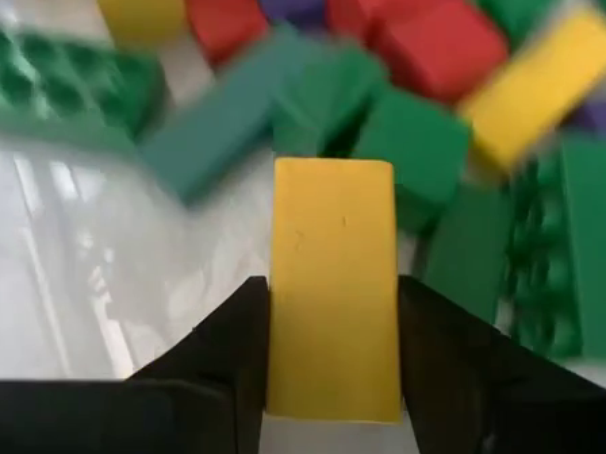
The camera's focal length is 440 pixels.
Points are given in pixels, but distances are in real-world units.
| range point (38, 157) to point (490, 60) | 15.7 centimeters |
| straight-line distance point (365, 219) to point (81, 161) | 10.7 centimeters |
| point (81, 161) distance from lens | 15.1 centimeters |
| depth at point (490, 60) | 14.4 centimeters |
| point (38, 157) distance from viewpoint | 15.0 centimeters |
